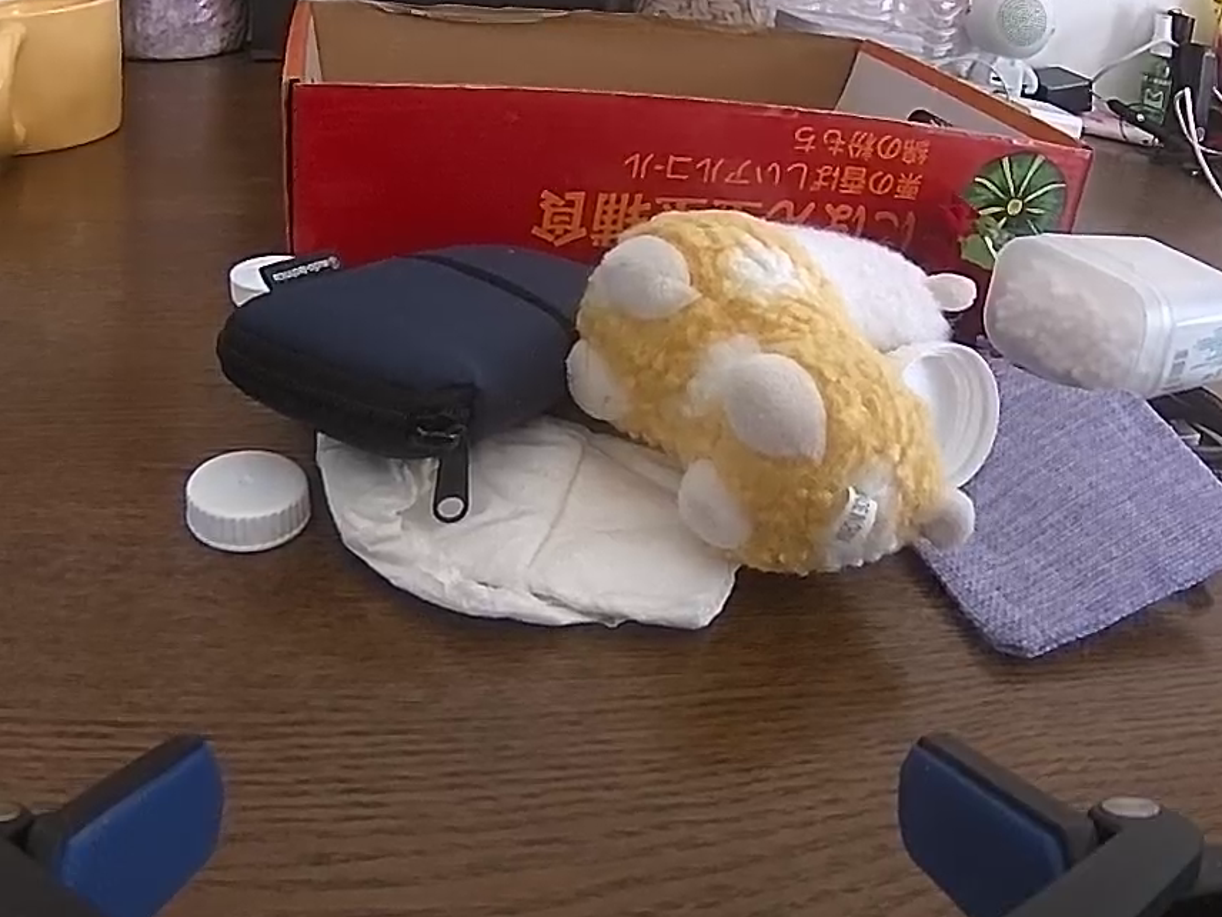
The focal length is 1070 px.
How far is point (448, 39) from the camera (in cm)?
53.3
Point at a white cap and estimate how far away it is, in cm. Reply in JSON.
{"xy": [247, 500], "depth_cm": 23.8}
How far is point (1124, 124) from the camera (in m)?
0.84
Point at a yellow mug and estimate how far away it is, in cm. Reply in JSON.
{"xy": [33, 62], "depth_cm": 45.7}
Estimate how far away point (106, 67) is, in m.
0.50
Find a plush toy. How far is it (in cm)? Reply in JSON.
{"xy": [794, 364], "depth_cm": 21.1}
